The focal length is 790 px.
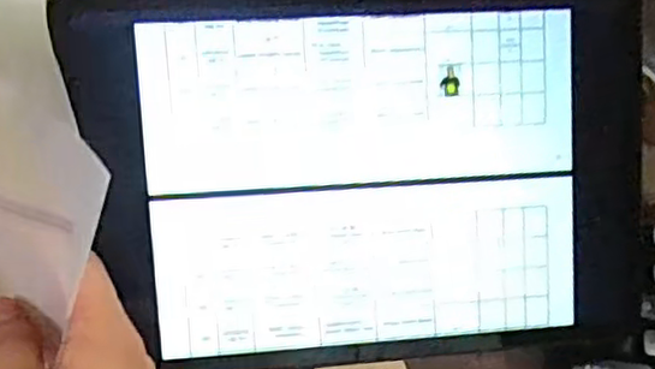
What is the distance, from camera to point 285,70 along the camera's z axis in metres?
0.33

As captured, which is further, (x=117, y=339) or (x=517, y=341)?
(x=517, y=341)

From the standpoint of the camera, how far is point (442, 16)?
33.9cm

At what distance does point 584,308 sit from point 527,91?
0.339 ft

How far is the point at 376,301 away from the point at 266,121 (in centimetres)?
9.2

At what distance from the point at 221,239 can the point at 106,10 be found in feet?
0.34

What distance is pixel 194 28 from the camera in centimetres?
33.0

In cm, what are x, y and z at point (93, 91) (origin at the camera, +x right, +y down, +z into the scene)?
(-9.3, -3.7, 32.1)

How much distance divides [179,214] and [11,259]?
0.223ft

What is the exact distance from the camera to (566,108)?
34.7 centimetres

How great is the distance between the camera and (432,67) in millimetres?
340

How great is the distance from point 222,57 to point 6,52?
8.3cm

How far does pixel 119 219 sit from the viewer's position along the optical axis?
330mm

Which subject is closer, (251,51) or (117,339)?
(117,339)

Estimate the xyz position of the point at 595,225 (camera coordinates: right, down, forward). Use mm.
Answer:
(122, 19, 354)

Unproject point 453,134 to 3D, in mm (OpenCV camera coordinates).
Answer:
(55, -22, 344)

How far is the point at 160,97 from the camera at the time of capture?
0.33 m

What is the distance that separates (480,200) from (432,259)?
3.4 centimetres

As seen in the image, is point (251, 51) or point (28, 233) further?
point (251, 51)

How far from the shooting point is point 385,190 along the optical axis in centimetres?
34.5

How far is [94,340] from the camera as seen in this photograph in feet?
0.90
